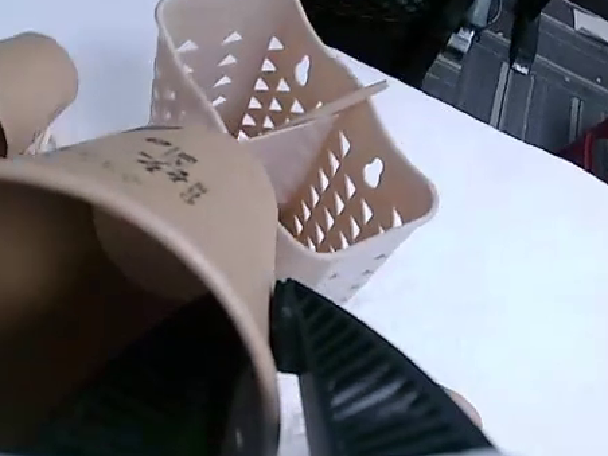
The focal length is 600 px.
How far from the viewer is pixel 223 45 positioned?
315 millimetres

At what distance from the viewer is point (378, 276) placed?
1.385 ft

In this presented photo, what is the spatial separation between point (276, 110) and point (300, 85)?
0.031 meters

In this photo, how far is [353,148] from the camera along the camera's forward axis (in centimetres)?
30.3

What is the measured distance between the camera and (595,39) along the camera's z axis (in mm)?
2091

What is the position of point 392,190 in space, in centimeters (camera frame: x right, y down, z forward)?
(4.2, -1.8, 28.6)

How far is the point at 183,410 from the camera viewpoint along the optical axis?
0.308 ft

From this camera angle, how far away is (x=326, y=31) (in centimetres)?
82.5

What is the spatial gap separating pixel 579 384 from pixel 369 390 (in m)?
0.378

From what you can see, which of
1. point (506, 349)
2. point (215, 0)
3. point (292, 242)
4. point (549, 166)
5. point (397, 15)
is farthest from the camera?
point (397, 15)

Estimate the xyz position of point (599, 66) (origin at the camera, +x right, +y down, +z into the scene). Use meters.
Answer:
(0.982, -0.537, 2.008)

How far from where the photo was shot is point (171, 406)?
0.094m

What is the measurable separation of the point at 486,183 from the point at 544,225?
5.6 cm

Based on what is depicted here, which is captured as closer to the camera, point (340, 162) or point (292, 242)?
point (292, 242)

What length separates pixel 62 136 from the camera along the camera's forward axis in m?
0.409

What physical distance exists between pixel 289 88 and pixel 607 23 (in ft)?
7.335

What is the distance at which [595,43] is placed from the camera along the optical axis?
2.076 m

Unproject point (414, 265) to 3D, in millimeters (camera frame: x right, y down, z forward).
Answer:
(80, 27, 436)

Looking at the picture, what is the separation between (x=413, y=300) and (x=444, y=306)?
0.023 m

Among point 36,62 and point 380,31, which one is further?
point 380,31

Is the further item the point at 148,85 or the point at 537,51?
the point at 537,51

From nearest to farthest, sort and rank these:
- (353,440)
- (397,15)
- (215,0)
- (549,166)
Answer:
(353,440)
(215,0)
(549,166)
(397,15)
